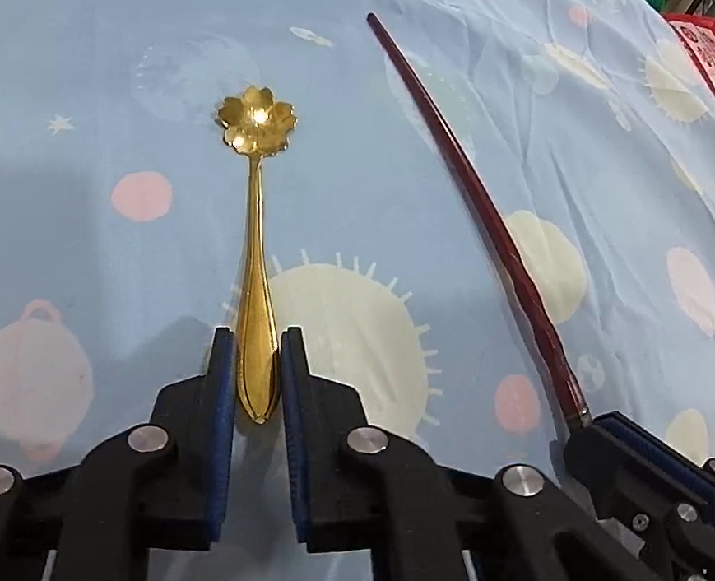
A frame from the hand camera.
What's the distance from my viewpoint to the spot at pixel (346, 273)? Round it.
Approx. 16 centimetres
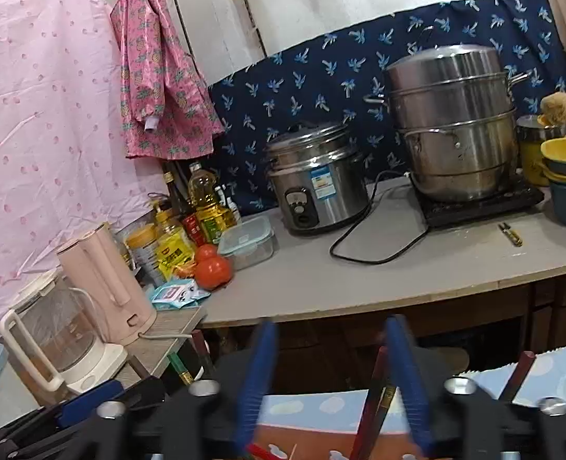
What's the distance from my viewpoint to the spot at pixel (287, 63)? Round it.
Approx. 94 centimetres
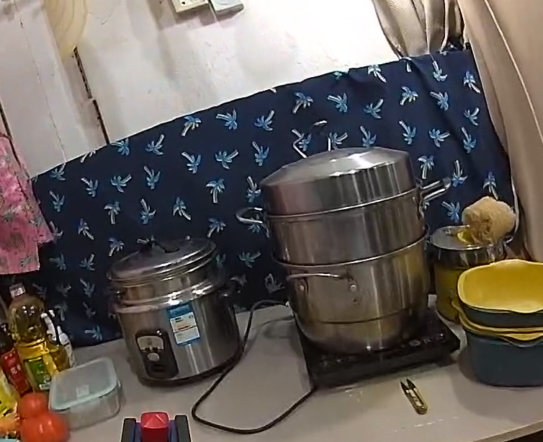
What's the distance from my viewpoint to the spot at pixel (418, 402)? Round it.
Approx. 64 centimetres
